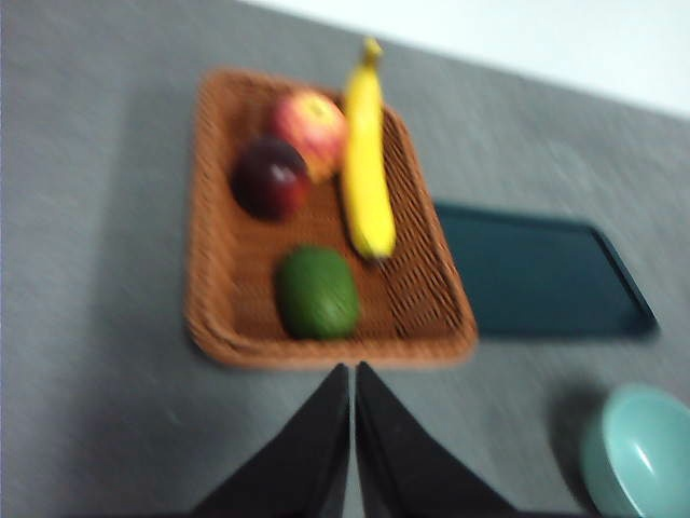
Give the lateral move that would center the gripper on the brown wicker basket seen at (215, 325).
7.9 cm left
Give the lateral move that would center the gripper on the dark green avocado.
2.4 cm left
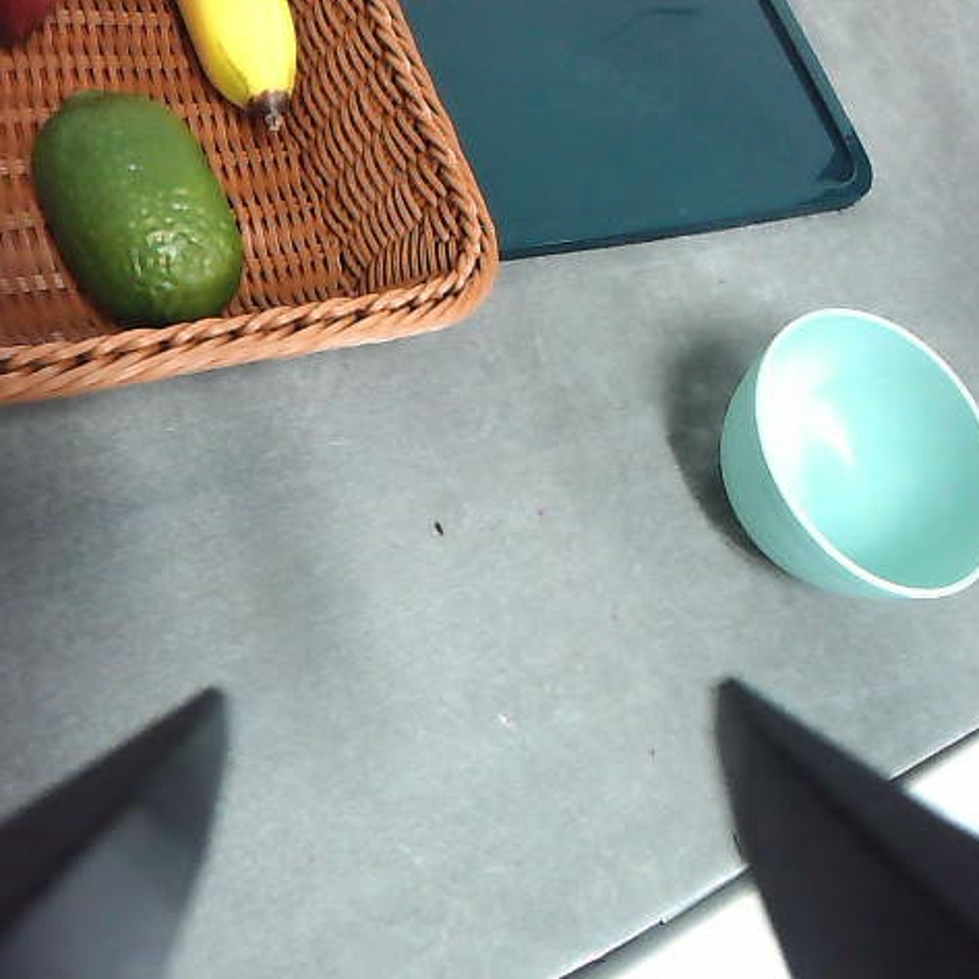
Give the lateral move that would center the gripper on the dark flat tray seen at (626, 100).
7.2 cm right
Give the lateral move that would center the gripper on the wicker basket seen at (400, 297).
2.5 cm left
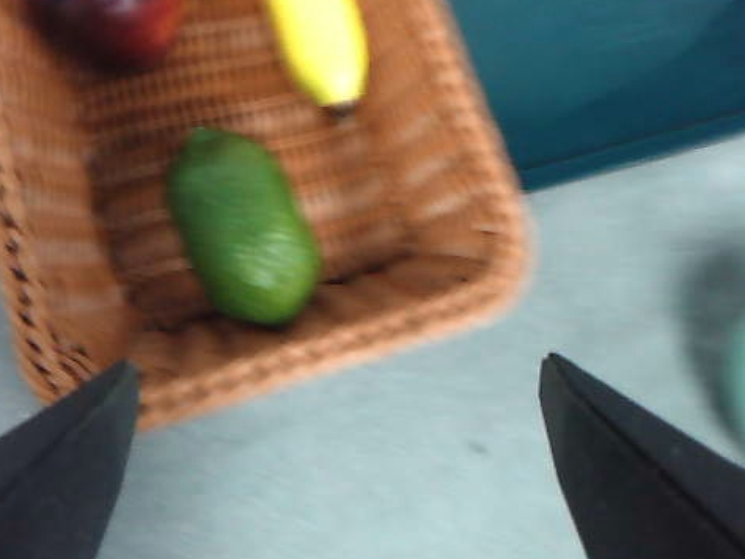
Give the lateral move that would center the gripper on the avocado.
3.8 cm left
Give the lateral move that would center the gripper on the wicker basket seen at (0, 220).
12.2 cm left
